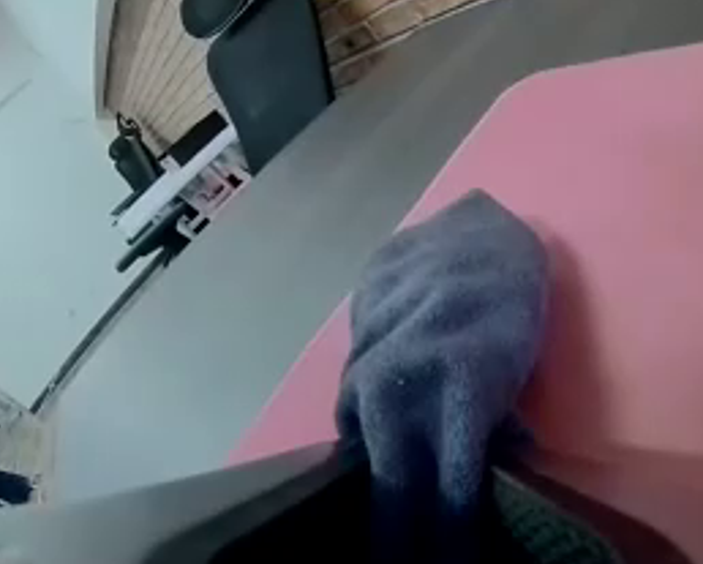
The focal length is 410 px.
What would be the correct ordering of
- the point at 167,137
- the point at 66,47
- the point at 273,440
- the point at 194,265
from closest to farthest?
the point at 273,440 → the point at 194,265 → the point at 66,47 → the point at 167,137

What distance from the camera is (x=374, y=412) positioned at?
0.318 ft

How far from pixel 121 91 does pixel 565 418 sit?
10.714 ft

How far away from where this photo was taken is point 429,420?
95 millimetres

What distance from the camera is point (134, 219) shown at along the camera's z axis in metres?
1.36

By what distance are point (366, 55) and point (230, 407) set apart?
83.3 centimetres

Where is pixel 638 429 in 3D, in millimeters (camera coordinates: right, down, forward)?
(76, 42, 93)

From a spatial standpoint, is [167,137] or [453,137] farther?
[167,137]

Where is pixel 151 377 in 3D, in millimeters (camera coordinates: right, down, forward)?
(-165, 79, 331)

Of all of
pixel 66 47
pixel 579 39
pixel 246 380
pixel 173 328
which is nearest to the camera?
pixel 246 380

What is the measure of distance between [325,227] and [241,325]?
9.3cm

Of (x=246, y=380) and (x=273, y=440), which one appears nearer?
(x=273, y=440)

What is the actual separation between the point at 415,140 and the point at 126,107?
10.726 feet

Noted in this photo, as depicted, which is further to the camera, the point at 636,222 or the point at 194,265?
the point at 194,265

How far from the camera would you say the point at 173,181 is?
139.5 cm

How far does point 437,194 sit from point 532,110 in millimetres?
87

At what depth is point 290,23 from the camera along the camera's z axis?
0.71 meters

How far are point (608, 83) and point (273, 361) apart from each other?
256 millimetres

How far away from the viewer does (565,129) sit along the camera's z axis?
0.645ft

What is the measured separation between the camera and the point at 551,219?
0.16 meters

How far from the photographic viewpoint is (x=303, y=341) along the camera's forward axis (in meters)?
0.23

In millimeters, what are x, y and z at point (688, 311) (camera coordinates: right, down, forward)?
(101, 12, 101)

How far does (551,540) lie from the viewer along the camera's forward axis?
0.07 metres
